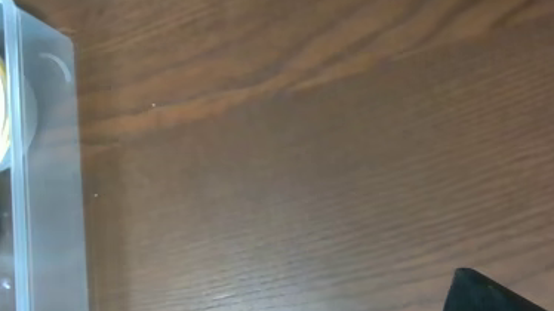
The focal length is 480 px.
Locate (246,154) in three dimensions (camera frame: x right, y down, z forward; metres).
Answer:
(-0.024, -0.001, 0.360)

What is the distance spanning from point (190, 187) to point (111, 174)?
0.067 meters

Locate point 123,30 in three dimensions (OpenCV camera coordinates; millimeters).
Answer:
(-125, -102, 375)

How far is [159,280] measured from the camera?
368 mm

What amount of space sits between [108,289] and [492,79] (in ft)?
1.048

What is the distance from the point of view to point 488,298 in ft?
0.281

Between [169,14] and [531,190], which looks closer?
[531,190]

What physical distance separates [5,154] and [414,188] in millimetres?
287

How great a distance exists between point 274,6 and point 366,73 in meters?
0.084

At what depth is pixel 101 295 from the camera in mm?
374

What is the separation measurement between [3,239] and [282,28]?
29.0cm

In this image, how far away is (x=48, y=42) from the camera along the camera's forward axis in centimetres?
34.3

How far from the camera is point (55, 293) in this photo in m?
0.332

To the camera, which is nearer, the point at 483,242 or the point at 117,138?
the point at 483,242

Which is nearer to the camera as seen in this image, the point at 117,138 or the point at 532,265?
the point at 532,265

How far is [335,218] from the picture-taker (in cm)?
35.1

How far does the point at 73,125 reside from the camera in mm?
376

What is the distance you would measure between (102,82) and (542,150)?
0.319m

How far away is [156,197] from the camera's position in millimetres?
369

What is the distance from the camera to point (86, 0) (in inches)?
14.95

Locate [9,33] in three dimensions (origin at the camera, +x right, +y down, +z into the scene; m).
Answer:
(-0.168, -0.077, 0.279)
